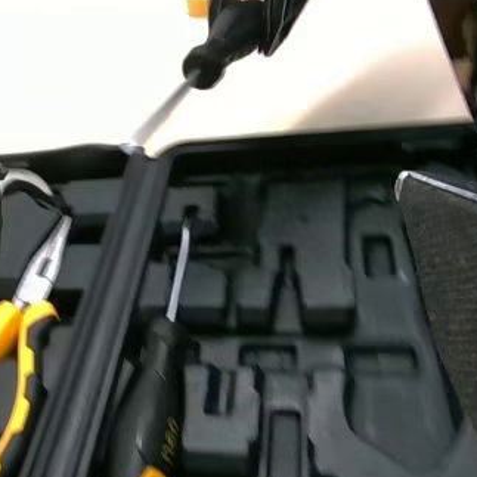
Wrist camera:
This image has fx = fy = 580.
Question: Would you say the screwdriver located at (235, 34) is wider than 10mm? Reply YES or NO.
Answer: YES

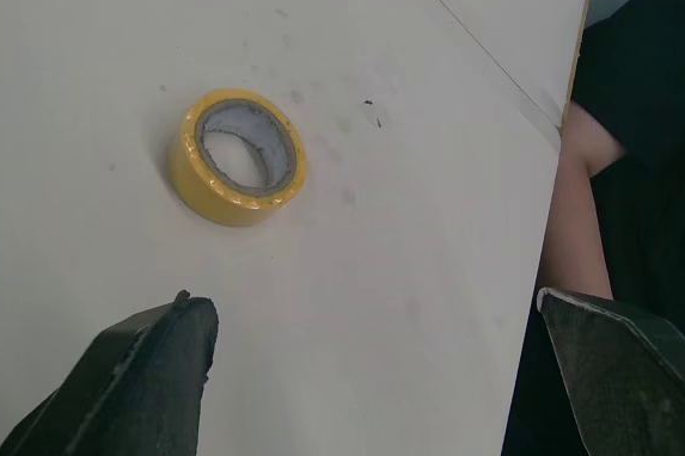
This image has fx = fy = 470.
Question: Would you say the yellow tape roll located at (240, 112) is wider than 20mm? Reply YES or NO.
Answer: YES

